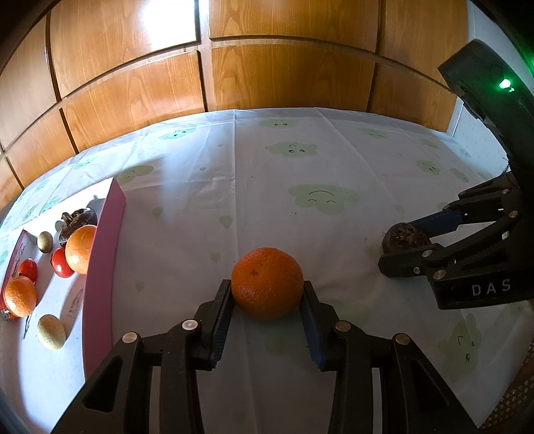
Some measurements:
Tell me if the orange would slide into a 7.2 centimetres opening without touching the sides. yes
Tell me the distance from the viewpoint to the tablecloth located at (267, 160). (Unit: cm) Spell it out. twenty-two centimetres
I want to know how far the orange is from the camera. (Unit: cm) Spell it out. nine centimetres
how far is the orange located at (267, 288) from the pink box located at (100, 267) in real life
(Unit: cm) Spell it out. eleven centimetres
